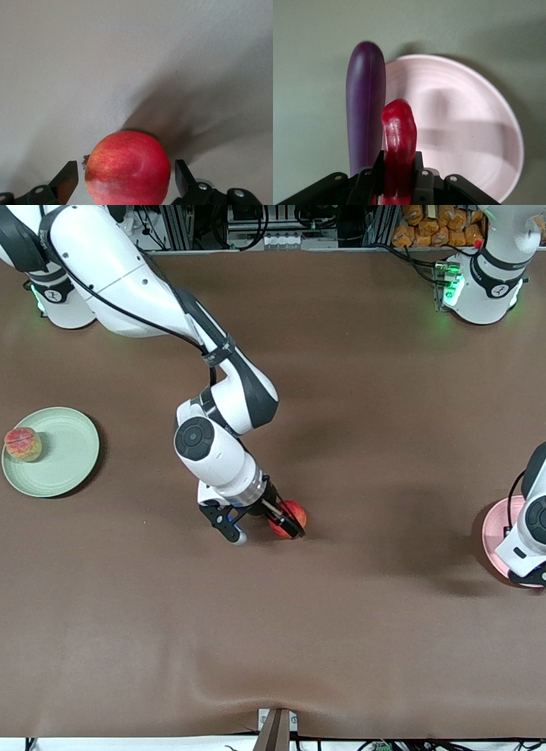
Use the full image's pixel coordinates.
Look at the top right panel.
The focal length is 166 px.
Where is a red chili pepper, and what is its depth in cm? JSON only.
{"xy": [398, 133], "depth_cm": 12.7}
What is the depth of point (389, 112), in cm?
13.2
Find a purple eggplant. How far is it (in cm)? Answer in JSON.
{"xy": [365, 106], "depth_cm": 15.3}
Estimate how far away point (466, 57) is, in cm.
16.2
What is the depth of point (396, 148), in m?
0.127
